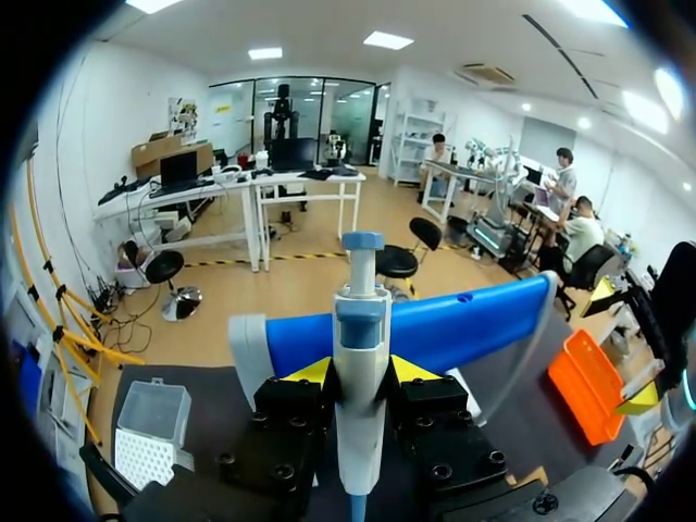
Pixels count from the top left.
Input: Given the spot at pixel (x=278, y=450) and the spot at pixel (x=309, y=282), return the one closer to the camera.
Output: The spot at pixel (x=278, y=450).
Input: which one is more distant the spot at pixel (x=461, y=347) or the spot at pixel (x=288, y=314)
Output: The spot at pixel (x=288, y=314).
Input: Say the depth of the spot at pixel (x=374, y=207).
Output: Approximately 316 centimetres.
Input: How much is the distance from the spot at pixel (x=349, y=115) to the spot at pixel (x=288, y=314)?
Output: Approximately 520 centimetres.
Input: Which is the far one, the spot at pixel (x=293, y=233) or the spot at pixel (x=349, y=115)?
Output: The spot at pixel (x=349, y=115).
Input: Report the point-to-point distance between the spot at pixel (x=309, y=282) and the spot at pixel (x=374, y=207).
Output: Approximately 183 centimetres.
